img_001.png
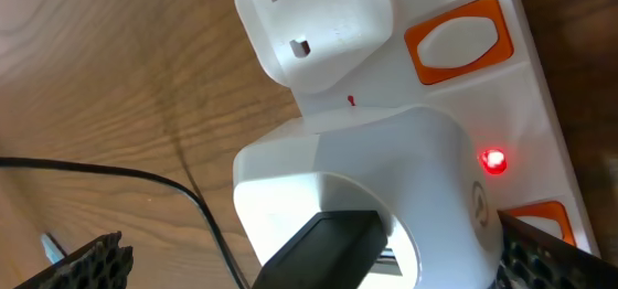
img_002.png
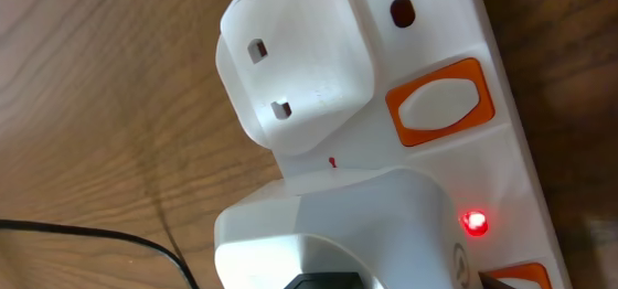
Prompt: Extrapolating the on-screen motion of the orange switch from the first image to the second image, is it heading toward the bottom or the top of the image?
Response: the bottom

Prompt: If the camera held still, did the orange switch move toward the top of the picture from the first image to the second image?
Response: no

